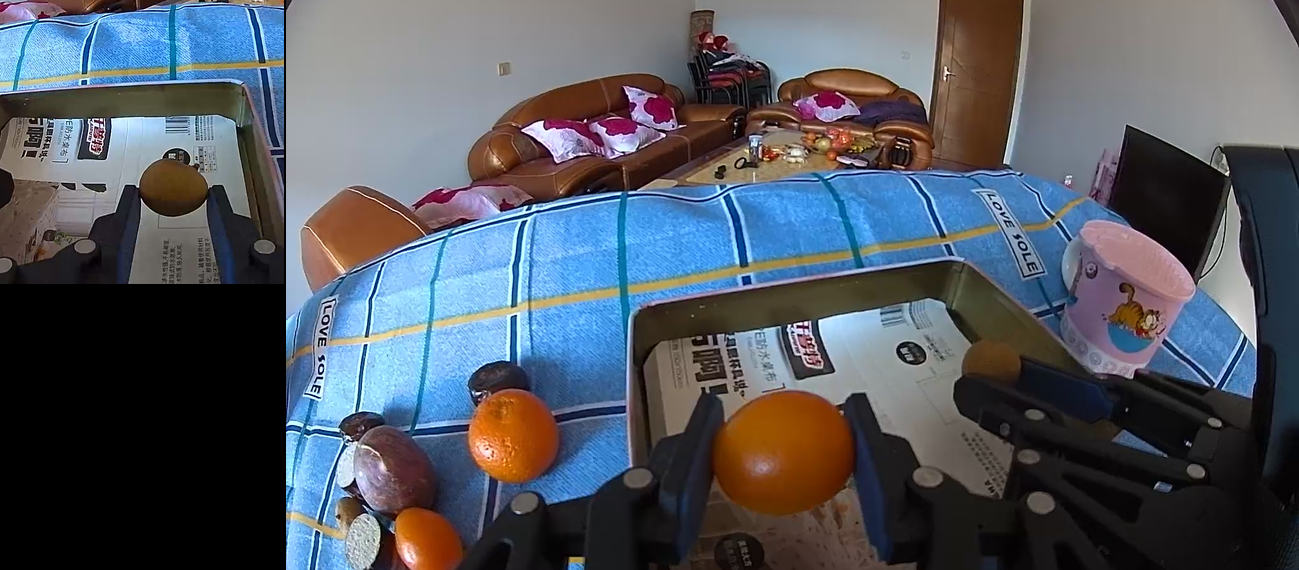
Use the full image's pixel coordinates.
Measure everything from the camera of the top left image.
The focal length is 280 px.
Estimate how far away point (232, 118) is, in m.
0.20
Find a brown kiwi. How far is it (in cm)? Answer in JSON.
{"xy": [173, 188], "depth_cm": 11.3}
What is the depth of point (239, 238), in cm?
8.3
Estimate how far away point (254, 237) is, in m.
0.08
